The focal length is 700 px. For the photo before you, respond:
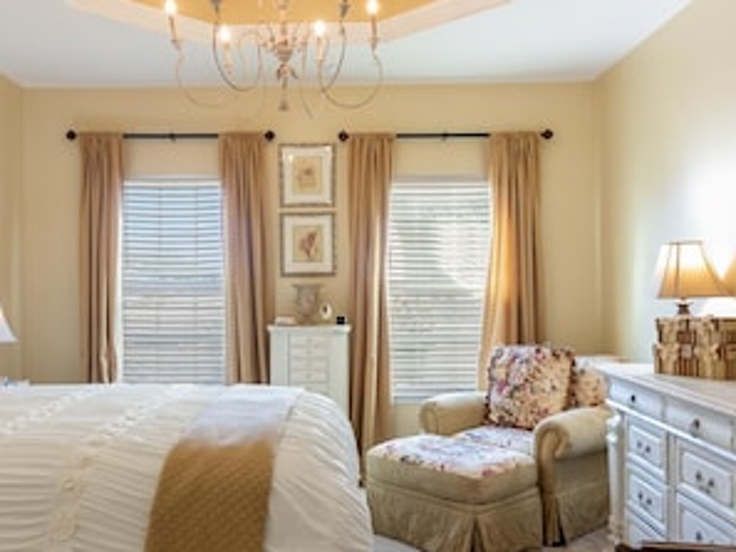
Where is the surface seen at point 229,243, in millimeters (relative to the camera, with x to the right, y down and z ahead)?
(-991, -222, 4803)

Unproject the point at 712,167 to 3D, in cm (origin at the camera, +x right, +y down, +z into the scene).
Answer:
(161, -52, 354)

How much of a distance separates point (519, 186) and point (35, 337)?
11.6 feet

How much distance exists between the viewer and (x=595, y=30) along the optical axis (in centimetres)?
405

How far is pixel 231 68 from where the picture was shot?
445 centimetres

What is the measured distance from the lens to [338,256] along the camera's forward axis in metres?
4.93

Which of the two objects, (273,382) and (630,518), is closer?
(630,518)

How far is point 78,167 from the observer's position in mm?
4793

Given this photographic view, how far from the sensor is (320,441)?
2302 millimetres

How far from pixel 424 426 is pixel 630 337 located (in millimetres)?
1425

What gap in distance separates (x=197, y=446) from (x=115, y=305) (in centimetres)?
296

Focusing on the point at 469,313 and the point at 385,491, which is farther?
the point at 469,313

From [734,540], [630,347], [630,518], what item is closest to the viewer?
[734,540]

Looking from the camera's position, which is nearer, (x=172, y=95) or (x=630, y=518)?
(x=630, y=518)

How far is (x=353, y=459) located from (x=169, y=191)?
2896mm

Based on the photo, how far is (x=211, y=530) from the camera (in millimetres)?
1901

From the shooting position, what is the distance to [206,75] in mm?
4635

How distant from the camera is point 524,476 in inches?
139

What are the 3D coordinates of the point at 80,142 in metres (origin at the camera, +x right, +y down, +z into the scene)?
(-2.04, -0.94, 4.75)

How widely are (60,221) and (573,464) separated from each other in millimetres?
3678

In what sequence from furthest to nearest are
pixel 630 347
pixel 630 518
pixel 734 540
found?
pixel 630 347, pixel 630 518, pixel 734 540

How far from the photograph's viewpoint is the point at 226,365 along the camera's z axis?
190 inches

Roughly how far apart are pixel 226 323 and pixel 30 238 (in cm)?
152
